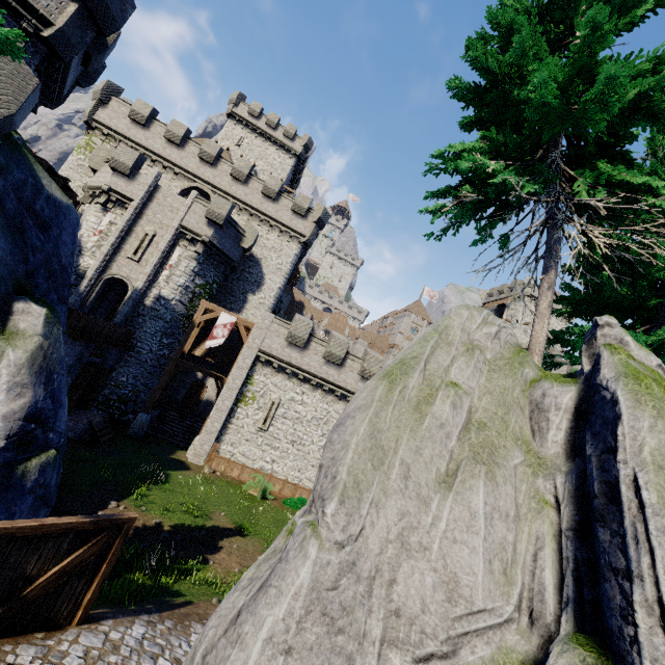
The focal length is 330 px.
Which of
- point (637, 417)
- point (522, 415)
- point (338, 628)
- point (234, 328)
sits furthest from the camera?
point (234, 328)

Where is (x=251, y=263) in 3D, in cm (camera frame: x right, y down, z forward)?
(-724, -621, 2991)

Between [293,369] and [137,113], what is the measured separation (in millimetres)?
25155

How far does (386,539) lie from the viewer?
8.21 feet

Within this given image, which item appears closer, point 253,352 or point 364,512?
point 364,512

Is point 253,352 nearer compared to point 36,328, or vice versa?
point 36,328

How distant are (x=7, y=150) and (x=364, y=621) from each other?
1511 centimetres

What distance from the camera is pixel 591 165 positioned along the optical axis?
23.2 ft

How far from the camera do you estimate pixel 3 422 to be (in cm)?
834

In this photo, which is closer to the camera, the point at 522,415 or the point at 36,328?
the point at 522,415

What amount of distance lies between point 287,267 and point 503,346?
27.5m

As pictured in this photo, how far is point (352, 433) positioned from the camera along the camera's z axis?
9.91 ft

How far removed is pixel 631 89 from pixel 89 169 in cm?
3386

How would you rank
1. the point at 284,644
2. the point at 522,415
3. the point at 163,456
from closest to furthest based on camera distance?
the point at 284,644 → the point at 522,415 → the point at 163,456

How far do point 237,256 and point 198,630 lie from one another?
2400 cm

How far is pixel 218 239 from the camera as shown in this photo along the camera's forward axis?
83.6ft

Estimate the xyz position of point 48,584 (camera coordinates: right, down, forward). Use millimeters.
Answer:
(-4634, 4109, 5422)

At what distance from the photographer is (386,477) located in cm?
279

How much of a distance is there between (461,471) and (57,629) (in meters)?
7.57

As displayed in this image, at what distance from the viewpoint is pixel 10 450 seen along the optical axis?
334 inches

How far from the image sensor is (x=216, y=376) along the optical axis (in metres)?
23.0

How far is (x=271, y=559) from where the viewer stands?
267 centimetres

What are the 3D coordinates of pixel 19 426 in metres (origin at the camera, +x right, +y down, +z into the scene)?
(-8.17, 2.45, 8.67)
